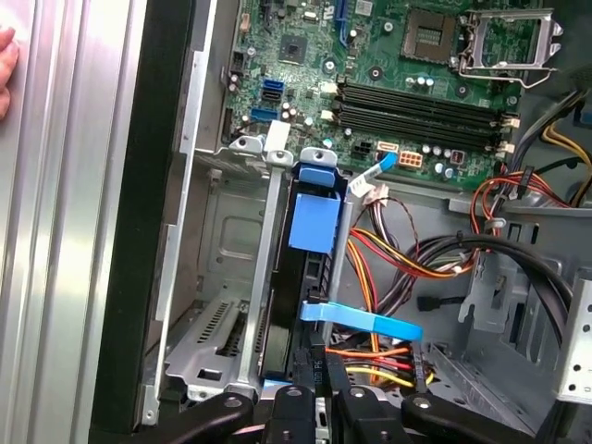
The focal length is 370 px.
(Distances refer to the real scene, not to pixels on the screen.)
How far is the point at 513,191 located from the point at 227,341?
0.848ft

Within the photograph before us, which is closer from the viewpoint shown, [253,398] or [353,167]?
[253,398]

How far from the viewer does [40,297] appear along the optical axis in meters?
0.334

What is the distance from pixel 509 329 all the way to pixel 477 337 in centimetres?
3.6

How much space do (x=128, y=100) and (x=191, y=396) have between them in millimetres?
263

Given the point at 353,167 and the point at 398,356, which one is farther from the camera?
the point at 353,167

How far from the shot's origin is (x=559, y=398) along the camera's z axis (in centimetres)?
17.6

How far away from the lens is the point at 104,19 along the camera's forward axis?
31.8 cm

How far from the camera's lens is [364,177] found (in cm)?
26.3

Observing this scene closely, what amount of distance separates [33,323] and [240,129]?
0.262 m

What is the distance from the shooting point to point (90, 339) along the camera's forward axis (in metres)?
0.339

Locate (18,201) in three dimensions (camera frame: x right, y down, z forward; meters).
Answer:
(-0.250, -0.023, 0.327)

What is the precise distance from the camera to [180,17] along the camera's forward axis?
0.491ft

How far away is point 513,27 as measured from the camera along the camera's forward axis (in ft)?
0.991

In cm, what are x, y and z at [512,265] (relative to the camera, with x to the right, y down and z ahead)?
(16.5, 3.0, 27.5)

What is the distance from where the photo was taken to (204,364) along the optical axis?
0.200 metres

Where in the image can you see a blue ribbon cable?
(365, 322)

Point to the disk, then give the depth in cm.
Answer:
[314,222], 17.3 cm

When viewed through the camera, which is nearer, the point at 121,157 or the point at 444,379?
the point at 444,379
